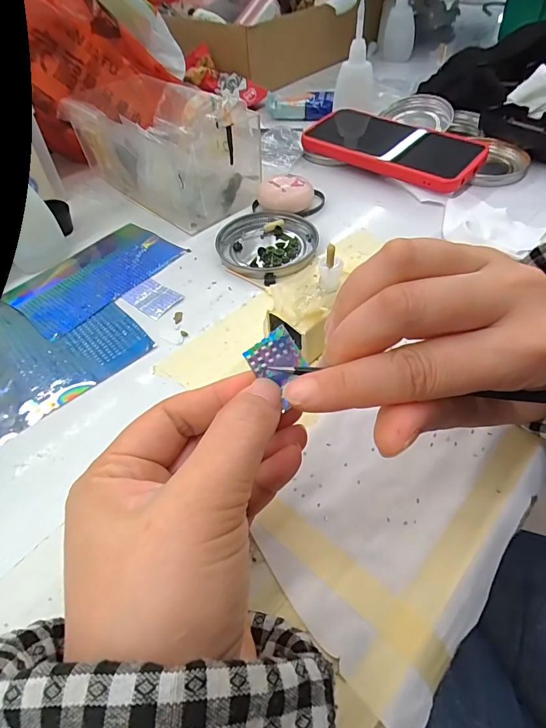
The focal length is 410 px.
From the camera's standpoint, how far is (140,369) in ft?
0.825

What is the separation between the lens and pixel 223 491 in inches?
4.55

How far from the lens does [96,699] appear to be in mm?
81

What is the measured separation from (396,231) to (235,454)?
0.940 ft

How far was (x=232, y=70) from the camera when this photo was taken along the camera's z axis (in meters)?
0.528

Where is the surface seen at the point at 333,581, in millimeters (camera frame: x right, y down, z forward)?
(25, 91, 170)

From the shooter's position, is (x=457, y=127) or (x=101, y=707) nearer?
(x=101, y=707)

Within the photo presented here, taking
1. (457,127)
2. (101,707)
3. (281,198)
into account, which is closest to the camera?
(101,707)

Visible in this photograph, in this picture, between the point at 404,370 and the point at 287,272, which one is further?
the point at 287,272

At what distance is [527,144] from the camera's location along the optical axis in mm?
387

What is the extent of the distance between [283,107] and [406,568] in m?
0.506

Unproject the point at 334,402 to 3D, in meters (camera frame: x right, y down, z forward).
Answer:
(0.021, 0.013, 0.141)

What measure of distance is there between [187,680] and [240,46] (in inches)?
24.09

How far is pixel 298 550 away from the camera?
17.9cm

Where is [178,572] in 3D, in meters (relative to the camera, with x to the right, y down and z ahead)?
(-0.024, 0.053, 0.103)

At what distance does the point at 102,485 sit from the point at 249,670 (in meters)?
0.074

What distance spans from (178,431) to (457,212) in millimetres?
307

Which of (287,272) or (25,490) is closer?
(25,490)

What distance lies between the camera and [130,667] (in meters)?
0.085

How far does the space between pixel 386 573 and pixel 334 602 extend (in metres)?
0.025

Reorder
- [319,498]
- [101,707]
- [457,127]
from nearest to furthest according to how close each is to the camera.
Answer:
[101,707], [319,498], [457,127]

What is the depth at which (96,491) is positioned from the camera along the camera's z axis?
13.3 cm

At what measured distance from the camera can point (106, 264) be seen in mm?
322
